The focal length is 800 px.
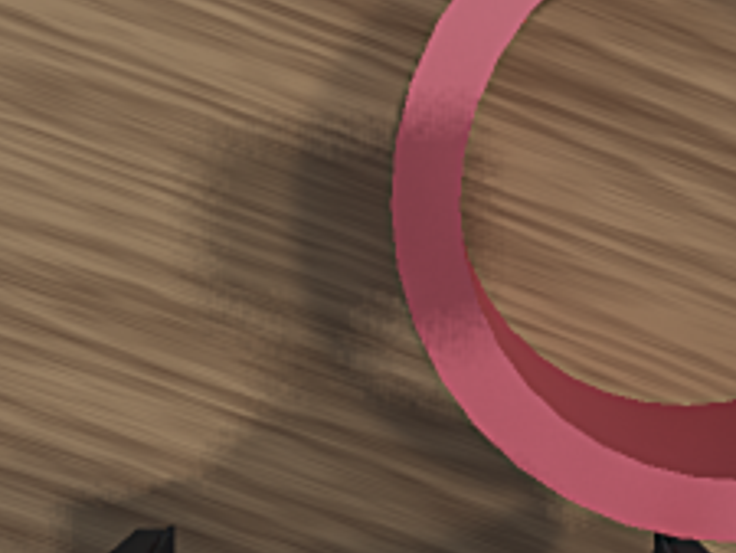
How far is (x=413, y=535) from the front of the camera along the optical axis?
142 millimetres

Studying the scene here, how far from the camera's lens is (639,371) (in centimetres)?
13.1

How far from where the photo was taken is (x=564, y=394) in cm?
12.0

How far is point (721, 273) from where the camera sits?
12.6 cm

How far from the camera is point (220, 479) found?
0.142 meters

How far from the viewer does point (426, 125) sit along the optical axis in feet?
0.327
